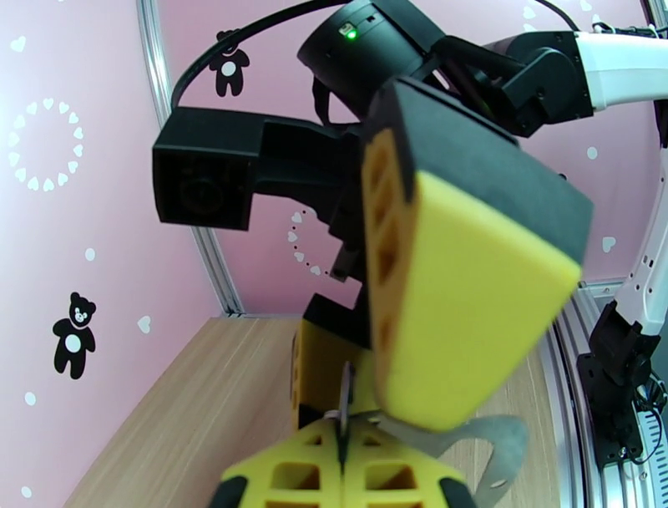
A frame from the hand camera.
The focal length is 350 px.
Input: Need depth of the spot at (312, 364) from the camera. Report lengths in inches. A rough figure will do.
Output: 6 inches
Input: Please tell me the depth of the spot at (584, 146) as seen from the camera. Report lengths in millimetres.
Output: 475 millimetres
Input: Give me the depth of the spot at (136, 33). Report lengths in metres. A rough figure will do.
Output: 0.56 metres
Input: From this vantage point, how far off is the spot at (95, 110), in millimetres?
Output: 499 millimetres
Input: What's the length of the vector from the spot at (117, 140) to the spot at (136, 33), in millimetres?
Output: 288 millimetres
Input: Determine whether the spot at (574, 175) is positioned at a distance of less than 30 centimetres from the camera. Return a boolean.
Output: false
